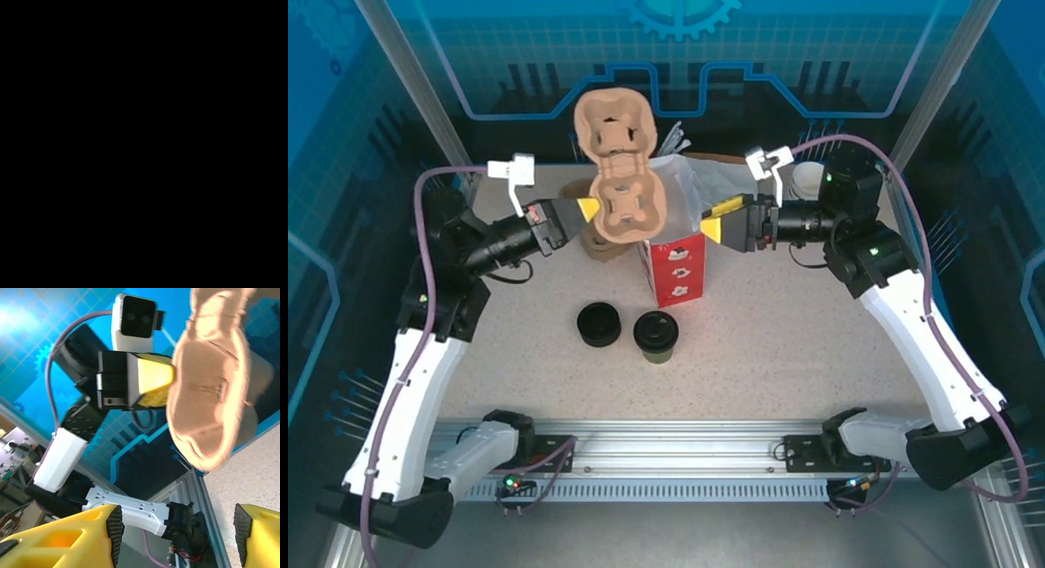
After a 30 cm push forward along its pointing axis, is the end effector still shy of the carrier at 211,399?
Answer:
no
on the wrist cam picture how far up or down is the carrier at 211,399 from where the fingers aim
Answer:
up: 0.7 cm
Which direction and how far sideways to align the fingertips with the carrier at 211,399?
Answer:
right: 3.1 cm
